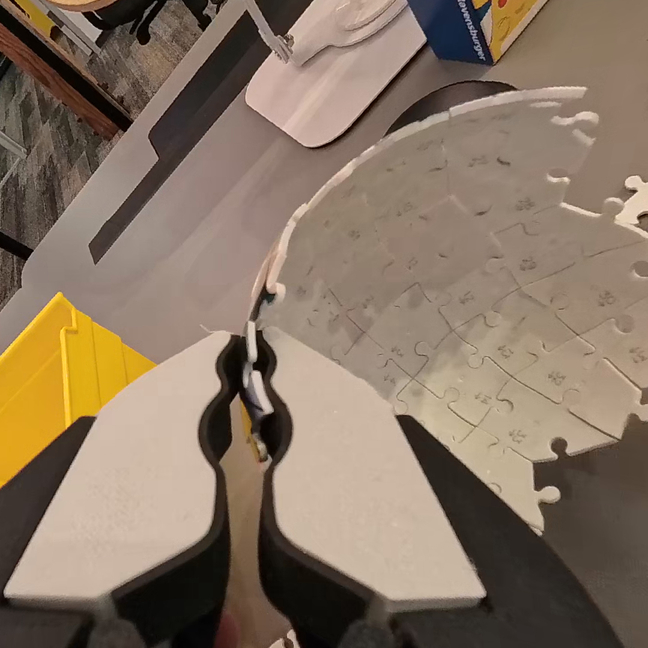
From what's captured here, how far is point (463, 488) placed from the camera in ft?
0.266

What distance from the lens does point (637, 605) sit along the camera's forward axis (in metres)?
0.172

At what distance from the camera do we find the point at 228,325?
1.138 ft

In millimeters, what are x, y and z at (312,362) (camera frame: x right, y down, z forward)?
(-4, 9, 111)

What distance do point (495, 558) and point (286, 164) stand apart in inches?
14.30

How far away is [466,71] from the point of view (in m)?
0.328

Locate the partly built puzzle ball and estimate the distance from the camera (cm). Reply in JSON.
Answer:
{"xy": [499, 295], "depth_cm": 18.8}

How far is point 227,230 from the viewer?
397 mm

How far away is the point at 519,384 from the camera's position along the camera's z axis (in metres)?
0.190

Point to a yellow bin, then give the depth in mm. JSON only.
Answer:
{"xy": [18, 433], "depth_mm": 342}

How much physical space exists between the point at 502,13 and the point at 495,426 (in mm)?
234

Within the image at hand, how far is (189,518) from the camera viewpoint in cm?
6.8

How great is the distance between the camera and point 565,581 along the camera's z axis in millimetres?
68

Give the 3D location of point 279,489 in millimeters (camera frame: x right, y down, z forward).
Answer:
(-8, 27, 76)

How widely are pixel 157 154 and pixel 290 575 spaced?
0.557 meters
